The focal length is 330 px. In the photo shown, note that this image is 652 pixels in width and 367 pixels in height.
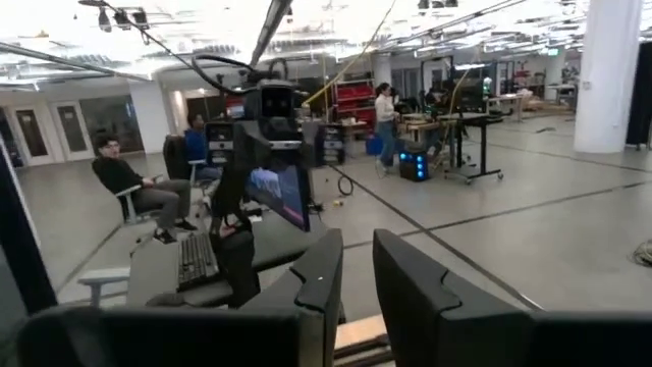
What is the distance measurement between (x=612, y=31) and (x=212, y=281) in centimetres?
590.4

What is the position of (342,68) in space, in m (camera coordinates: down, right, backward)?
(-1.961, 0.277, -5.611)

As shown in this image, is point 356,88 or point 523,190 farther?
point 356,88

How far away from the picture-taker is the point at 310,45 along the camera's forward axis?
211.49 inches

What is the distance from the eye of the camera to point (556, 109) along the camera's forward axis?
21.054ft

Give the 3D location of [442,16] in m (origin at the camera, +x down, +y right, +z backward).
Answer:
(-2.803, 1.942, -5.505)

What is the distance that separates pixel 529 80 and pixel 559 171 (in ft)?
7.338

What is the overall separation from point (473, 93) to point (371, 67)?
6.154ft

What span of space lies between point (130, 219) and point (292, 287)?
4.077m

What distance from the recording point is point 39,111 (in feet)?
15.084

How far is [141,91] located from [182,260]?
175.79 inches

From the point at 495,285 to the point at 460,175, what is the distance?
288.7cm

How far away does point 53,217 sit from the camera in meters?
4.307

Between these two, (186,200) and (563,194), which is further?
(563,194)

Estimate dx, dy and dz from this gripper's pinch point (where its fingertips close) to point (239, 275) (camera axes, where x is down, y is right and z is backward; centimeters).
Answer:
(17.9, -19.9, -61.1)

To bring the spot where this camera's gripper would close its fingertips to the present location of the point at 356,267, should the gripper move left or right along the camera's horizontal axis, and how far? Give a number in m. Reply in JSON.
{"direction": "right", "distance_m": 0.259}

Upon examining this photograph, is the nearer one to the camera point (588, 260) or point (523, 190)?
point (588, 260)

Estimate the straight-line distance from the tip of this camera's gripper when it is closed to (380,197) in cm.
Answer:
472.4

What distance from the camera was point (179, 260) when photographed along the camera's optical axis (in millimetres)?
1358

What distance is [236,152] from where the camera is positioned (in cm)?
40.4

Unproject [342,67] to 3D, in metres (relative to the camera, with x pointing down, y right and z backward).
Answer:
(-2.028, 0.284, -5.751)

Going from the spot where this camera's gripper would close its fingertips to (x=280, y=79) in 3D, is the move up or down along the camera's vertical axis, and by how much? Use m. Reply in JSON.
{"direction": "up", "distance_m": 0.161}

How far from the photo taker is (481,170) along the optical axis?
5.104m

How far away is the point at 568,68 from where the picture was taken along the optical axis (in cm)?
613.5

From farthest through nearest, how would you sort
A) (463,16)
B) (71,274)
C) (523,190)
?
(463,16) > (523,190) > (71,274)

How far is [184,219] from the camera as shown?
3572 mm

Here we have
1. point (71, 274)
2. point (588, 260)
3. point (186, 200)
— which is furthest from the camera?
point (186, 200)
